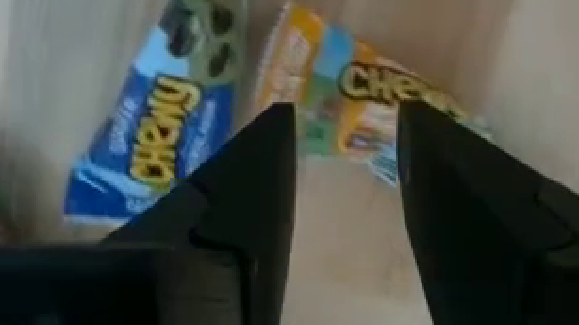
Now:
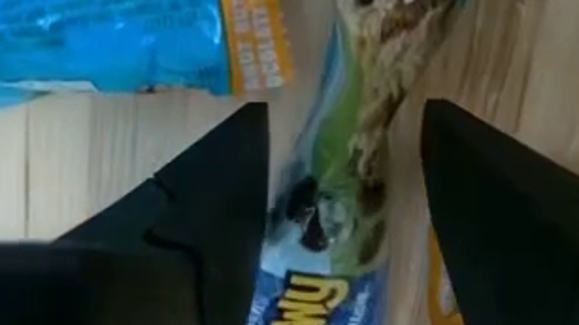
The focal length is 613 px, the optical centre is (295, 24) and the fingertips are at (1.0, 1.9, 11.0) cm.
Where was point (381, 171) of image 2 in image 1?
[229, 1]
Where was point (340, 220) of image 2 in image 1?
[196, 32]
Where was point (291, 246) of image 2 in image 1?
[160, 51]
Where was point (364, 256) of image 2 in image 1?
[213, 70]
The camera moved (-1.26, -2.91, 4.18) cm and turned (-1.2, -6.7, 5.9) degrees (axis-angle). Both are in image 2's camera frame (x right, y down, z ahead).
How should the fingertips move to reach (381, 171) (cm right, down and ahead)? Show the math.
Match in image 1: (229, 1)
Lens distortion: small
Corrected for the turn = (229, 1) rotated by (1.2, 6.7, -5.9) degrees = (298, -8)
Parallax in y = -8 − 171 = -179 px
Pixels from centre = -8 − 24 = -32 px
Depth = (focal length × move down − pixels from centre × move ahead) / parallax = (613 × (-2.91) − (-32) × 4.18) / (-179) = (-1783.83 − (-133.76)) / (-179) = -1650.07 / (-179) = 9.2 cm
Right of the camera = (x − centre x) × depth / focal length = (381 − 295) × 9.2 / 613 = 1.3 cm
Down from the camera = (y − centre y) × depth / focal length = (171 − 24) × 9.2 / 613 = 2.2 cm
From the fingertips = (right, down, depth) − fingertips = (1.3, 2.2, 9.2) − (1.0, 1.9, 11.0) = (0.3, 0.3, -1.8) cm
Between the fingers? yes
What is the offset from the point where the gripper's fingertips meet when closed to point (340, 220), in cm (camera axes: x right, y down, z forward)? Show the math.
Match in image 1: (196, 32)
Lens distortion: small
Corrected for the turn = (196, 32) rotated by (1.2, 6.7, -5.9) degrees = (269, 26)
Parallax in y = 26 − 220 = -194 px
Pixels from centre = 26 − 24 = 2 px
Depth = (focal length × move down − pixels from centre × move ahead) / parallax = (613 × (-2.91) − 2 × 4.18) / (-194) = (-1783.83 − 8.36) / (-194) = -1792.19 / (-194) = 9.2 cm
Right of the camera = (x − centre x) × depth / focal length = (340 − 295) × 9.2 / 613 = 0.7 cm
Down from the camera = (y − centre y) × depth / focal length = (220 − 24) × 9.2 / 613 = 2.9 cm
From the fingertips = (right, down, depth) − fingertips = (0.7, 2.9, 9.2) − (1.0, 1.9, 11.0) = (-0.3, 1.0, -1.8) cm
Between the fingers? yes
